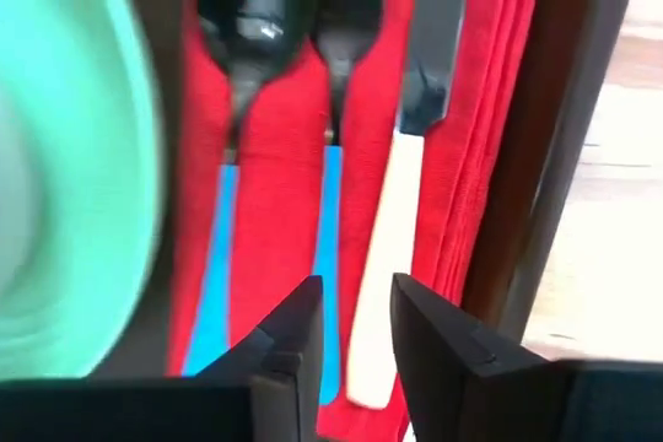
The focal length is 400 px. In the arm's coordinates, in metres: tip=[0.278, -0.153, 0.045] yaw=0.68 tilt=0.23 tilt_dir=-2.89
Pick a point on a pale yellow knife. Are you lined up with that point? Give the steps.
Pale yellow knife: pixel (389, 246)
Spot straight below the gripper: (366, 243)
Offset right in the picture ≈ 0.009 m
Offset up in the picture ≈ -0.001 m
Picture right, in the arm's axes = (cos(yaw), sin(yaw)) = (cos(0.68), sin(0.68)) = (0.778, 0.629)
Picture up, in the arm's axes = (-sin(yaw), cos(yaw)) = (-0.629, 0.778)
Move = offset right · picture right + offset up · picture up = 0.009 · (0.778, 0.629) + (-0.001) · (-0.629, 0.778) = (0.008, 0.005) m
Goal = tip + move = (0.278, -0.153) + (0.008, 0.005) = (0.286, -0.148) m
Length of the move = √(0.008² + 0.005²) = 0.009 m
Lined up (within 0.02 m)? 0.009 < 0.02, so yes
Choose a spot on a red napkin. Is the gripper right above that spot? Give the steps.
Red napkin: pixel (279, 184)
Spot straight below the gripper: (366, 243)
Offset right in the picture ≈ -0.034 m
Offset up in the picture ≈ 0.020 m
Picture right, in the arm's axes = (cos(yaw), sin(yaw)) = (cos(0.68), sin(0.68)) = (0.778, 0.629)
Picture up, in the arm's axes = (-sin(yaw), cos(yaw)) = (-0.629, 0.778)
Move = offset right · picture right + offset up · picture up = -0.034 · (0.778, 0.629) + 0.020 · (-0.629, 0.778) = (-0.039, -0.006) m
Goal = tip + move = (0.278, -0.153) + (-0.039, -0.006) = (0.239, -0.159) m
Length of the move = √((-0.039)² + (-0.006)²) = 0.039 m
Lined up (within 0.02 m)? 0.039 ≥ 0.02, so no
